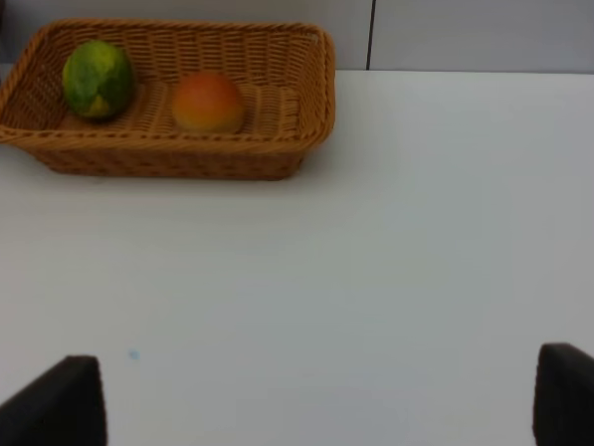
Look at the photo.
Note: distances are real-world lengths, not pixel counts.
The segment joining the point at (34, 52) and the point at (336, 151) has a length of 30.6 cm.
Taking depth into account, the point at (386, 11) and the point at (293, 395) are 42.4 cm apart.
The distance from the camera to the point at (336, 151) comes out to 59.9 cm.
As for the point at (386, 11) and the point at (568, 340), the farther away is the point at (386, 11).
